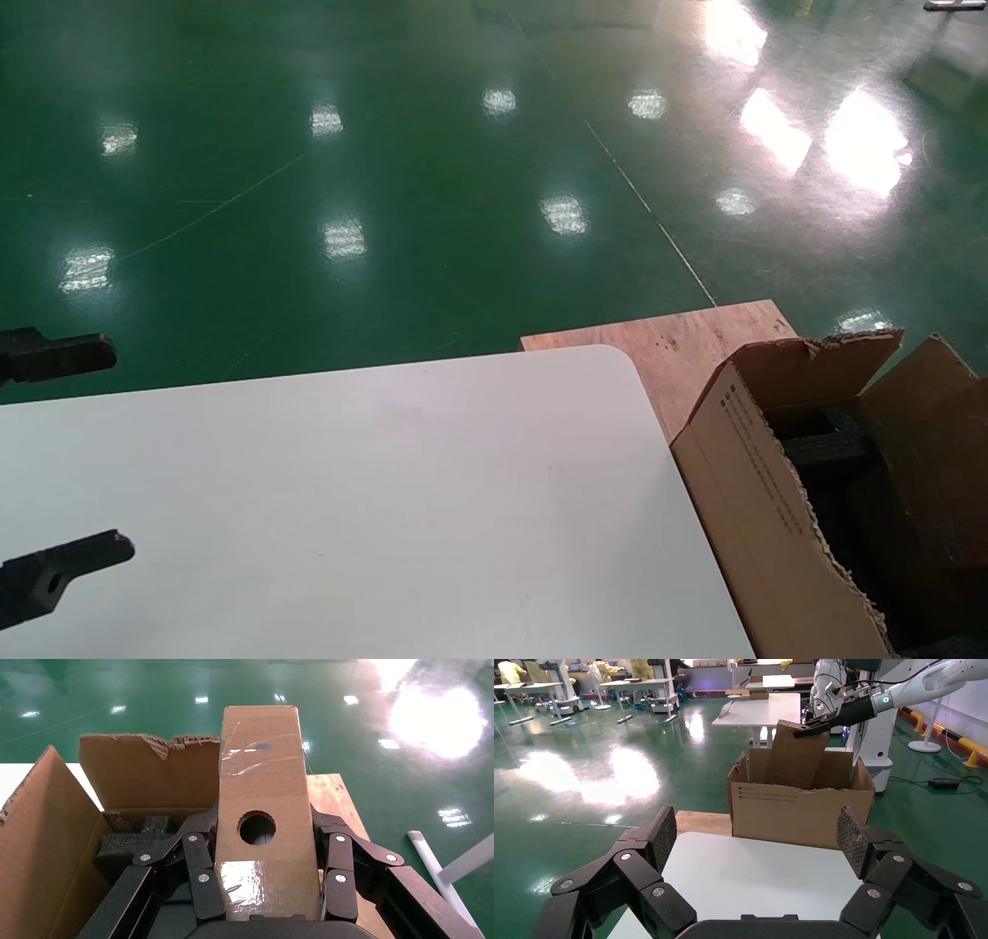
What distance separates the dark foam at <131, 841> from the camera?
~1.3 ft.

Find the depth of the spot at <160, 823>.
~1.4 ft.

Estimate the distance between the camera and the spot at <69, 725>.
~5.6 ft.

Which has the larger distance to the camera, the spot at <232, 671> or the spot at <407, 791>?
The spot at <232, 671>.

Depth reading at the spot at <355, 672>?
~7.6 ft.

